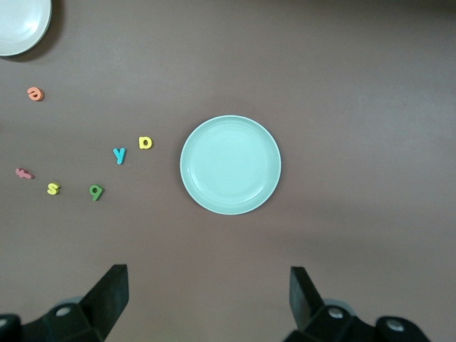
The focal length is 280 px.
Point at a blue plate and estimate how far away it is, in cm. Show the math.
Location: (230, 157)
Edges: (180, 164), (281, 164)
Span in the image = 281 - 180 = 101 px
Real span: about 19.8 cm
Distance = focal length * real span / span in the image = 280 * 19.8 / 101 = 54.9 cm
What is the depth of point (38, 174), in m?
0.581
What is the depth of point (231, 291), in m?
0.616
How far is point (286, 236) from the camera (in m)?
0.590
